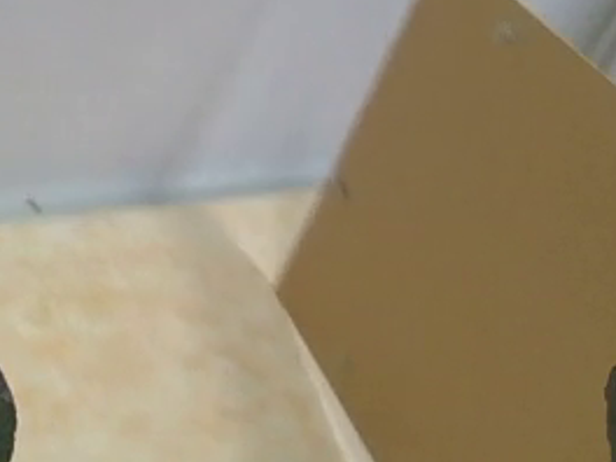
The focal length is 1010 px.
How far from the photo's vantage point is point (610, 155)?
53.2 centimetres

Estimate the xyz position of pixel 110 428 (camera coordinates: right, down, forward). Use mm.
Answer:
(-130, 131, 663)

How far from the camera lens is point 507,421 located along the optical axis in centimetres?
60.6

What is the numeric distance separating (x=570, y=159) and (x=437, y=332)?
15.7cm

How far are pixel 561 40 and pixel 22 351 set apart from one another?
40.2 cm

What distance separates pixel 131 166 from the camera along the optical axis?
2.737 ft

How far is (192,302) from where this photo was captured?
769 millimetres

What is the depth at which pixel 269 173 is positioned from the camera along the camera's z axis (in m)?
0.920

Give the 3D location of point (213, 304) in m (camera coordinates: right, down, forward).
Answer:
(-0.073, 0.057, 0.777)

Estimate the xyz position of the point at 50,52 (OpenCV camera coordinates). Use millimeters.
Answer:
(-181, -125, 711)

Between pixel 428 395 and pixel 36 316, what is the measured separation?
27.8 cm

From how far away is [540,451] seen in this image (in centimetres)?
58.6

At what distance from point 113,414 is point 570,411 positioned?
0.298 meters

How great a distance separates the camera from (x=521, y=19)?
577mm

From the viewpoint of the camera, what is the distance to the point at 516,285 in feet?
1.945

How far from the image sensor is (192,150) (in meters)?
0.855
